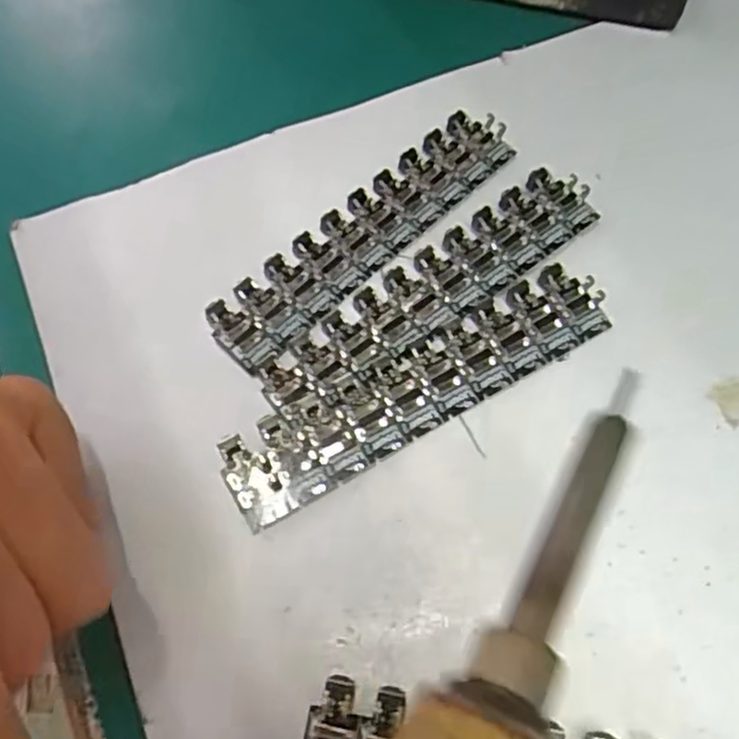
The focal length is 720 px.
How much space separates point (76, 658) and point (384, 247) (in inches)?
5.26

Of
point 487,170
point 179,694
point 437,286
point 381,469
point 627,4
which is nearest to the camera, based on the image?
point 179,694

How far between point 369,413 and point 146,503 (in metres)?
0.059

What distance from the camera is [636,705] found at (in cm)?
15.5

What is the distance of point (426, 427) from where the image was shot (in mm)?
187

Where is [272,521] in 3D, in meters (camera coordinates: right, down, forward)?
(-0.024, 0.037, 0.178)

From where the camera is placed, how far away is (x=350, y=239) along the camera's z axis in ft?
0.699

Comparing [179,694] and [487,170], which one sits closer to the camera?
[179,694]

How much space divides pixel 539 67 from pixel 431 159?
2.72 inches

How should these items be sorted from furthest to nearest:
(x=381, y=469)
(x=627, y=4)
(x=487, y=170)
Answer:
(x=627, y=4) > (x=487, y=170) > (x=381, y=469)

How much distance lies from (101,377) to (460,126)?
13.3 centimetres

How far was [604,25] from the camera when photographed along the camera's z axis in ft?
0.860

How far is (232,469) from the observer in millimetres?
180

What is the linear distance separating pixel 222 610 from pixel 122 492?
0.038m

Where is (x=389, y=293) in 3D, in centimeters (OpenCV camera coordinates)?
(0.6, -2.1, 20.3)

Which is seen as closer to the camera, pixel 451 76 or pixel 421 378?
pixel 421 378

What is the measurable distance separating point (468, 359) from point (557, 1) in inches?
6.17

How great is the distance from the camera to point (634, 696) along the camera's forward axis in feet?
0.510

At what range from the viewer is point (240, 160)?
0.765 feet

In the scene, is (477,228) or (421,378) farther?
(477,228)

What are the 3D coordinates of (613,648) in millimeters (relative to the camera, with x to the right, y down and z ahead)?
(54, 62, 161)

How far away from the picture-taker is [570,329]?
0.649 feet

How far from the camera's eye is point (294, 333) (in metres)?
0.201
